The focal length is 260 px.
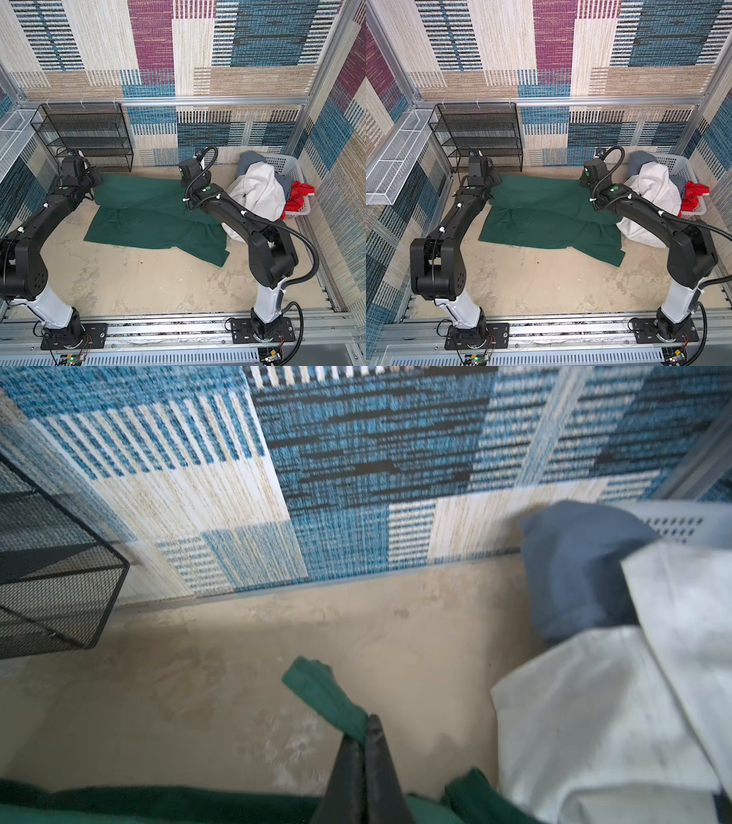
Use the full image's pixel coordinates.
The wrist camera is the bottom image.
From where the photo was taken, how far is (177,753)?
0.975 feet

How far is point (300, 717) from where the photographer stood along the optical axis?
0.31 m

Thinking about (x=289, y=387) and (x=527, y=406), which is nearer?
(x=289, y=387)

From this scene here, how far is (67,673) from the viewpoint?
14.41 inches

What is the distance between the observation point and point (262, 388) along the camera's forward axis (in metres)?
0.25

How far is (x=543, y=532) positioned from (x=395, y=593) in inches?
7.97

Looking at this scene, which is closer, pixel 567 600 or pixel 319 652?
pixel 567 600

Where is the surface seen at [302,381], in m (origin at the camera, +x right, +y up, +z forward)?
(-0.058, 0.192, 0.252)

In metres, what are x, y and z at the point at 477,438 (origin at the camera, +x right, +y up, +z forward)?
(0.141, 0.174, 0.311)

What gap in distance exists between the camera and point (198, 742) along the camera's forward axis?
0.30 metres

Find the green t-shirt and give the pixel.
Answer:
[324, 695]

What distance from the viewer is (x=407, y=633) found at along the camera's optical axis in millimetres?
364

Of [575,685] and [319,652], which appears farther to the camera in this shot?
[319,652]

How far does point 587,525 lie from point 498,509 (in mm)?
122

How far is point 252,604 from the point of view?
41.1 centimetres

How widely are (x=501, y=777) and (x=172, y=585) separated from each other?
0.51m

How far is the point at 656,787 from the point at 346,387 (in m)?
0.38

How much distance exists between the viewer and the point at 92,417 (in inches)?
9.96
